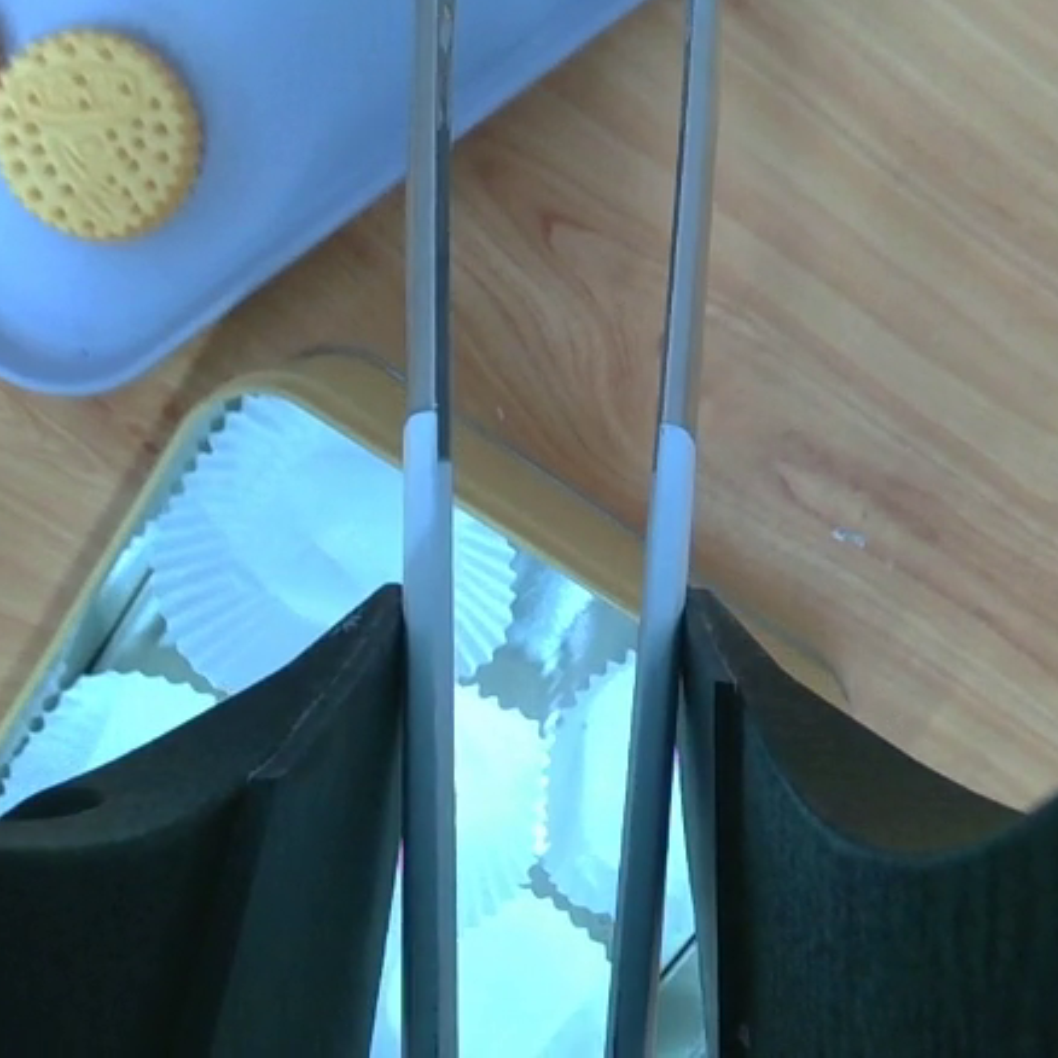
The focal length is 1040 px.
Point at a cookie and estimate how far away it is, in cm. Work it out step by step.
Pixel: (90, 117)
Opposite edges: (16, 56), (171, 211)
Size in the image = sqrt((171 - 16)^2 + (211 - 56)^2) = 219 px
Real size: about 4.8 cm
Distance = focal length * real size / size in the image = 1040 * 4.8 / 219 = 22.8 cm
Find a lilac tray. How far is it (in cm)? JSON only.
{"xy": [269, 1], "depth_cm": 24.2}
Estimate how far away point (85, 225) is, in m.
0.247
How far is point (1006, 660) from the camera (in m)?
0.280
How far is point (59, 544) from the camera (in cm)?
27.8
